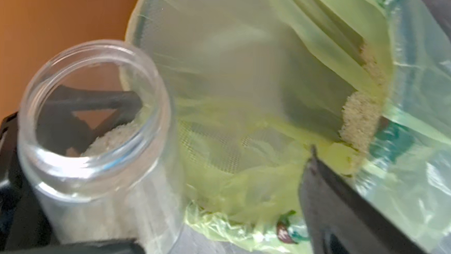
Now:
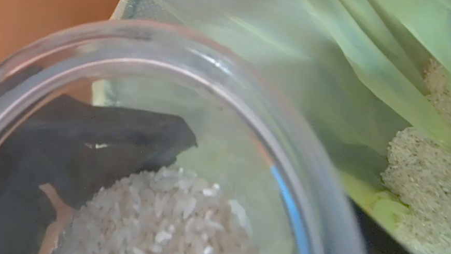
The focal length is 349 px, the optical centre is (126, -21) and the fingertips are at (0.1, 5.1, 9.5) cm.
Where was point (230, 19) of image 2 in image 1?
[216, 10]
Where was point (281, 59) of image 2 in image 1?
[255, 39]
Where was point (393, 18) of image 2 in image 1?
[321, 2]
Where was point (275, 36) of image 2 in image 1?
[248, 22]
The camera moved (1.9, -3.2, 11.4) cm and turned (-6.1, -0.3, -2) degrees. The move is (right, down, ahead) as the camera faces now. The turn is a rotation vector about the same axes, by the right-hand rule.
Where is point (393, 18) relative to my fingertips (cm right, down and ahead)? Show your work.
Same point in image 1: (321, 2)
Lens distortion: small
Corrected for the turn = (321, 2) rotated by (6.1, 0.3, 2) degrees = (323, -28)
Disparity in x = 323 − 393 = -70 px
Pixels from centre = 323 − 126 = 197 px
Depth = (focal length × move right − pixels from centre × move ahead) ÷ disparity = (349 × 1.9 − 197 × 11.4) ÷ (-70) = (663.1 − 2245.8) ÷ (-70) = -1582.7 ÷ (-70) = 22.6 cm
Right of the camera = (x − centre x) × depth ÷ focal length = (393 − 126) × 22.6 ÷ 349 = 17.3 cm
Down from the camera = (y − centre y) × depth ÷ focal length = (18 − (-21)) × 22.6 ÷ 349 = 2.5 cm
From the fingertips = (right, down, depth) − fingertips = (17.3, 2.5, 22.6) − (0.1, 5.1, 9.5) = (17.2, -2.6, 13.1) cm
Between the fingers? no
